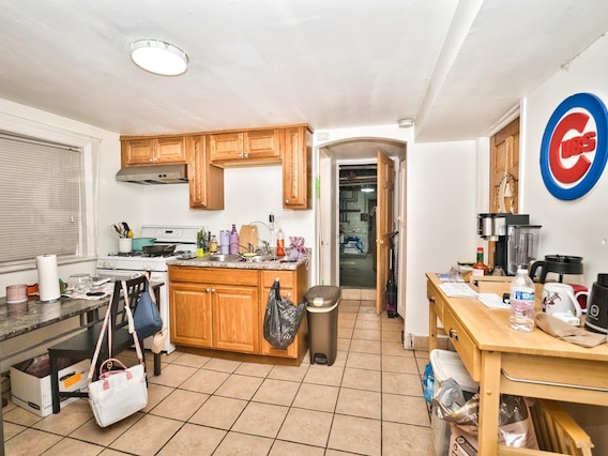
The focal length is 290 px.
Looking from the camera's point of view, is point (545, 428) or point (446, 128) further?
point (446, 128)

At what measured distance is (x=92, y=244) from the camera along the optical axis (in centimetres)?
295

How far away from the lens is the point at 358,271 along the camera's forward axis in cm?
623

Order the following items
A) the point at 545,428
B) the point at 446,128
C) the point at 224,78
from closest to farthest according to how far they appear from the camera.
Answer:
the point at 545,428 < the point at 224,78 < the point at 446,128

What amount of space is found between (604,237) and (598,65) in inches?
29.1

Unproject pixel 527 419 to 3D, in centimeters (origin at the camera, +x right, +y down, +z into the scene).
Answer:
(94, 80, 122)

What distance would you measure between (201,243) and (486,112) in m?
2.92

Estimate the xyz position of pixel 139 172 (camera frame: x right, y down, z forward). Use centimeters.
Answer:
(-174, -58, 310)

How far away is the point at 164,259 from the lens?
9.15ft

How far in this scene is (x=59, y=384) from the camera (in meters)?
2.02

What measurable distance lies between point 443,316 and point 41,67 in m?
2.84

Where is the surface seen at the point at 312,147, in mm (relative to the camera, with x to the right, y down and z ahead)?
(87, -866, 3129)

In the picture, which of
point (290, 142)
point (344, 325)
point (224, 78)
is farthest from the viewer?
point (344, 325)

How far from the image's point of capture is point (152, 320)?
6.98 ft

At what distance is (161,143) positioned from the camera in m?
3.21

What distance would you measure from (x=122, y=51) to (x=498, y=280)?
245 cm

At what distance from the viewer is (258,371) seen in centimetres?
252

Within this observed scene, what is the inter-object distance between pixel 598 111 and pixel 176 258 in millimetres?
3090

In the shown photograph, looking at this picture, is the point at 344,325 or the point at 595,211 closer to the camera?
the point at 595,211

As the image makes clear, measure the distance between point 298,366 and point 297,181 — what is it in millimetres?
1717

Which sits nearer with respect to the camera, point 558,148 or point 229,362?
point 558,148

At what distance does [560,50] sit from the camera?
134 cm

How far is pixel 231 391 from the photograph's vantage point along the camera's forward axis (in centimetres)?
223
